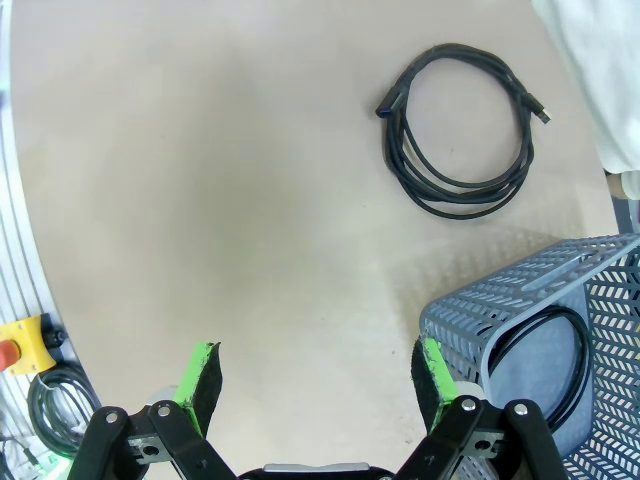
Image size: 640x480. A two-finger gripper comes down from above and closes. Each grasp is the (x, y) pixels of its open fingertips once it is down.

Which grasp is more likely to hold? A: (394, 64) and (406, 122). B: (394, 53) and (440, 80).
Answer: B

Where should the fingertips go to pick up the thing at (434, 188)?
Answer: [[489, 165], [512, 210]]

